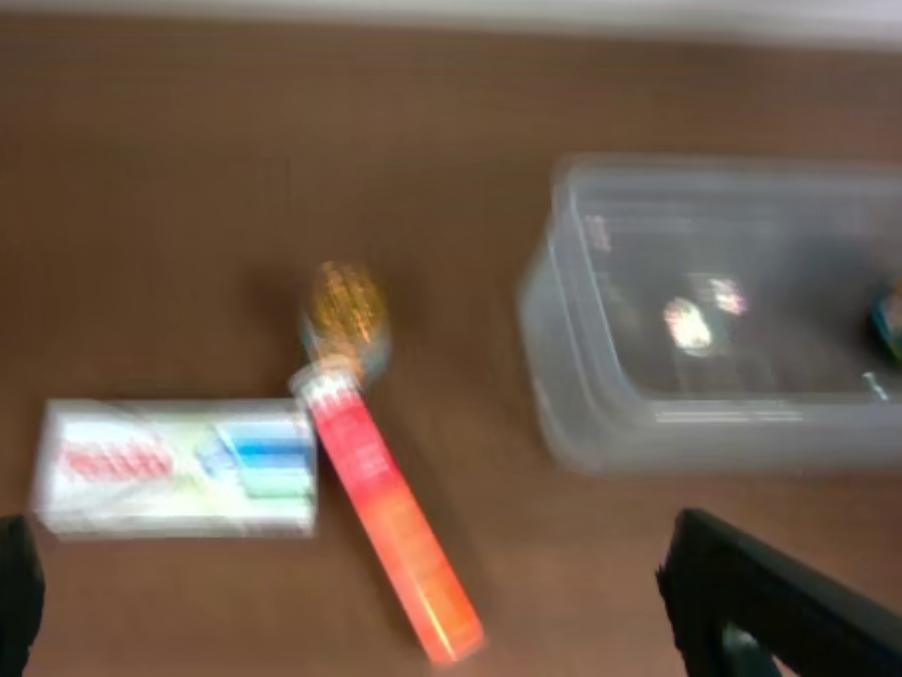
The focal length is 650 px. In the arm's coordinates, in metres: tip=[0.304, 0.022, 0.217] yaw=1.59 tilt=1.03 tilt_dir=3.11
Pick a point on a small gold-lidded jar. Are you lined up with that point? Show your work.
Small gold-lidded jar: at (345, 309)
Going straight down, the gripper lands at: (313, 672)
Error right in the image ≈ 0.009 m
Error up in the image ≈ 0.162 m
Image right, in the arm's axes = (cos(yaw), sin(yaw)) = (cos(1.59), sin(1.59)) = (-0.019, 1.000)
Image up, in the arm's axes = (-sin(yaw), cos(yaw)) = (-1.000, -0.019)
Move = error right × image right + error up × image up = 0.009 × (-0.019, 1.000) + 0.162 × (-1.000, -0.019) = (-0.162, 0.006) m
Goal = tip + move = (0.304, 0.022) + (-0.162, 0.006) = (0.142, 0.028) m
Length of the move = √((-0.162)² + 0.006²) = 0.162 m
Lined up (within 0.02 m)? 0.162 ≥ 0.02, so no
